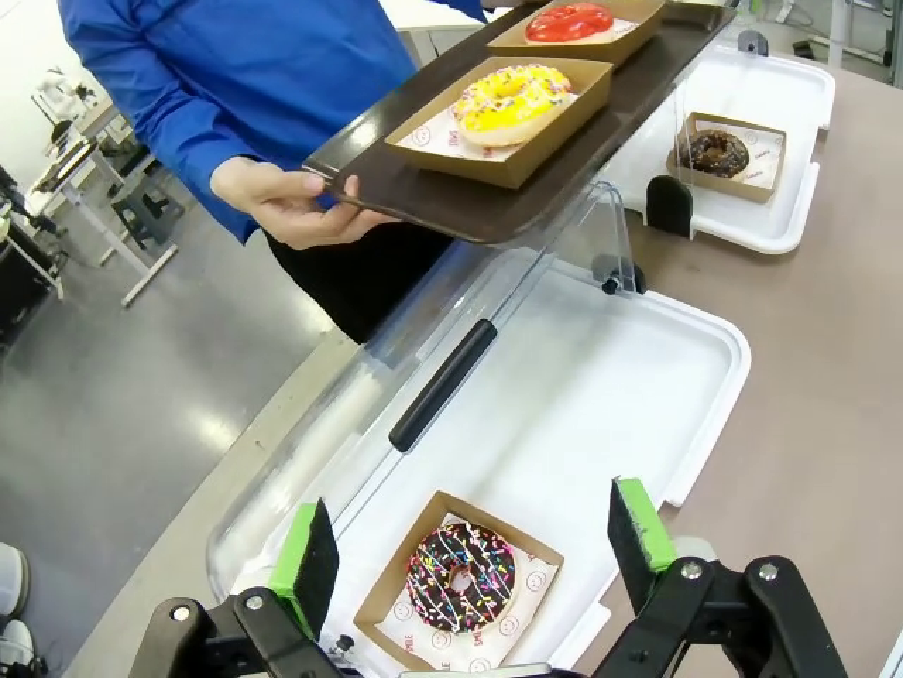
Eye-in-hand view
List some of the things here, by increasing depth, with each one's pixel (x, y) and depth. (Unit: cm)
- clear plastic lid: [340, 452], 30.9 cm
- chocolate sprinkle donut: [460, 579], 37.8 cm
- red frosted donut: [567, 23], 40.3 cm
- brown cardboard box: [383, 595], 40.8 cm
- white plastic tray: [583, 387], 47.5 cm
- brown cardboard box: [727, 185], 52.2 cm
- chocolate sprinkle donut: [717, 153], 54.6 cm
- white plastic tray: [795, 98], 58.5 cm
- gray stool: [146, 209], 283.2 cm

